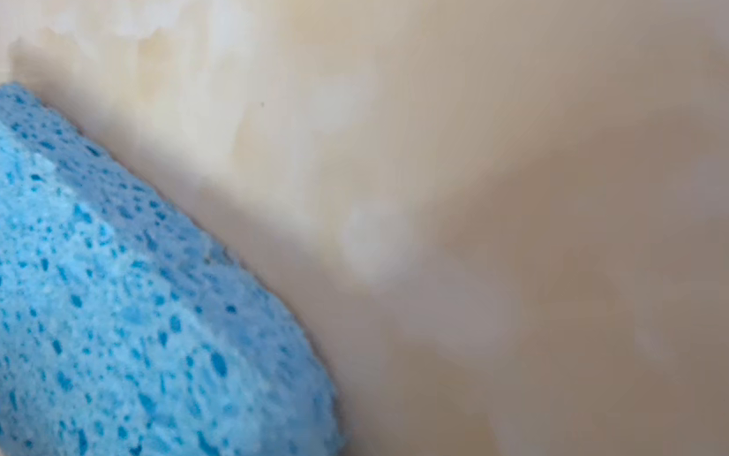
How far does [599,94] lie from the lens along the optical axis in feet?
0.22

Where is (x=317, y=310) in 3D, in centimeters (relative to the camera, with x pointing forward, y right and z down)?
(9.5, -0.8, 1.2)

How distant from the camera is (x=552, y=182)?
72 mm

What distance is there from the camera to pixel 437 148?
0.08 meters

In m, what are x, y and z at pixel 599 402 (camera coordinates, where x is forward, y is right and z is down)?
(0.074, 0.025, 0.017)

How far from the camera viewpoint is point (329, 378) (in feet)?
0.31

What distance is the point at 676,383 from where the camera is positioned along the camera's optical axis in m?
0.07

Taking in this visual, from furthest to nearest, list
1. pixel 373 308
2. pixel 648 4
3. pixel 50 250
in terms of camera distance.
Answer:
pixel 50 250, pixel 373 308, pixel 648 4

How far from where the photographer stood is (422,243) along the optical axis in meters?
0.08

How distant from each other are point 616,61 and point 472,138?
1.7cm

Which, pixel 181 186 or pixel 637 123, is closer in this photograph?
pixel 637 123

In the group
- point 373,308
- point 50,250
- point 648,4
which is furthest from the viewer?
point 50,250

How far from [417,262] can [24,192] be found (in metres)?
0.08

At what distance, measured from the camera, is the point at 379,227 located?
0.280ft

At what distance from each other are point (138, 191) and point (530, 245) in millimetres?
71

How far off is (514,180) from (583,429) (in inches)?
1.07

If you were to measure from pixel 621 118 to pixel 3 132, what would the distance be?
11.2 cm

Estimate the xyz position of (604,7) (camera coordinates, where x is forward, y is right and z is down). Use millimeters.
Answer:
(65, 25, -22)

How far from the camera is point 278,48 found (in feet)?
0.29

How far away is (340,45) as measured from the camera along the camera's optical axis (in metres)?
0.08

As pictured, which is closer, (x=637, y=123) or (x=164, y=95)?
(x=637, y=123)

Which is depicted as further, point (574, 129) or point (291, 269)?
point (291, 269)
